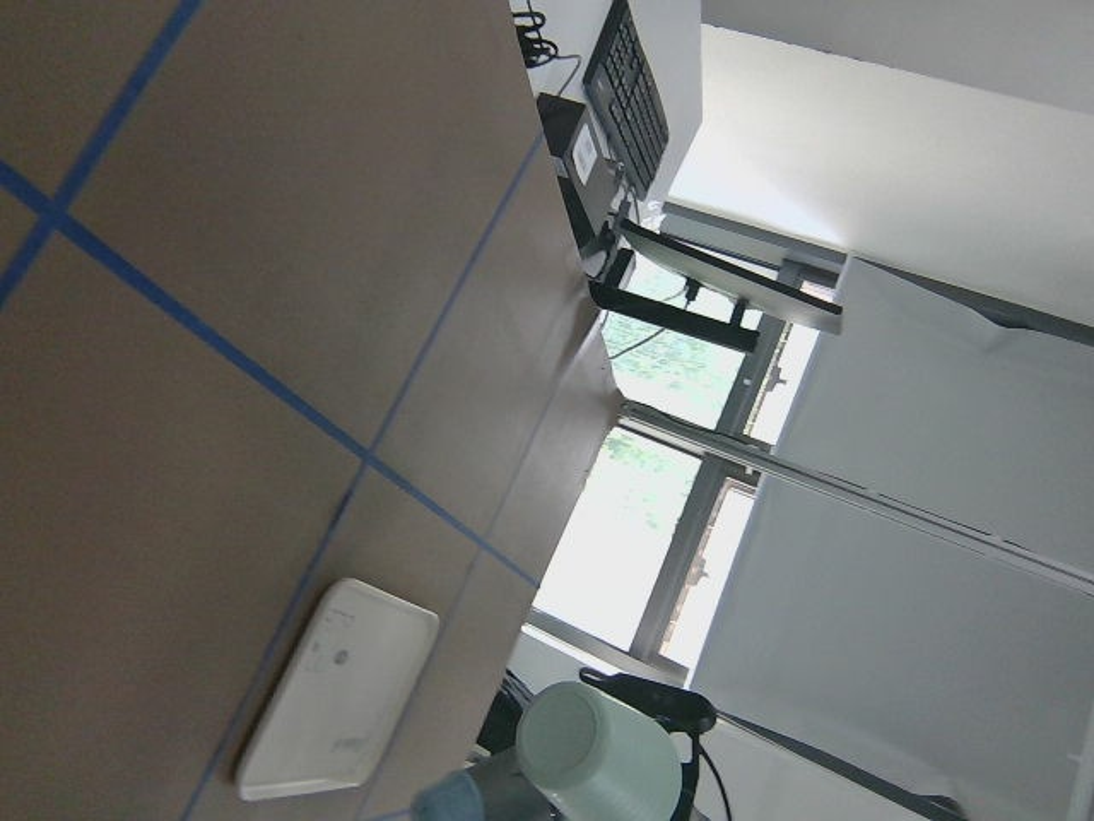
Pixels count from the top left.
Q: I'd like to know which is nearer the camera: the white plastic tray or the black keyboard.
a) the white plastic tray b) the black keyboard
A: a
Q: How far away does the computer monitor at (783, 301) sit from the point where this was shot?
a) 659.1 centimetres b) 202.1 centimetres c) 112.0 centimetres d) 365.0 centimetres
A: c
